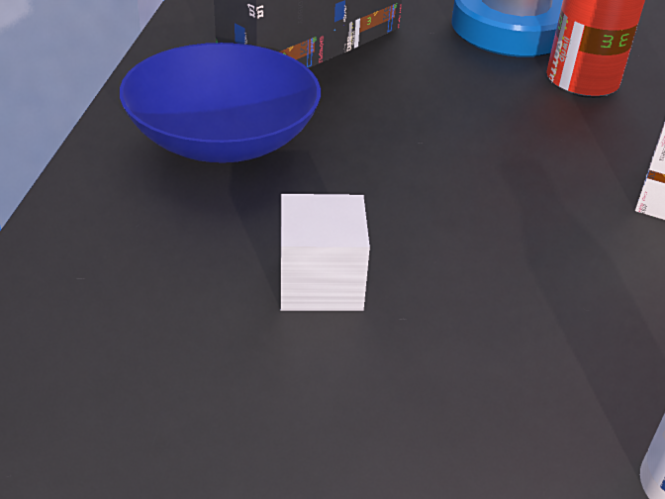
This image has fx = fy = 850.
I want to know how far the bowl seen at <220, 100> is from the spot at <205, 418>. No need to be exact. 357 millimetres
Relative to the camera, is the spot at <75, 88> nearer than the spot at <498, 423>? nope
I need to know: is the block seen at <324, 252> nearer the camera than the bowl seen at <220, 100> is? yep
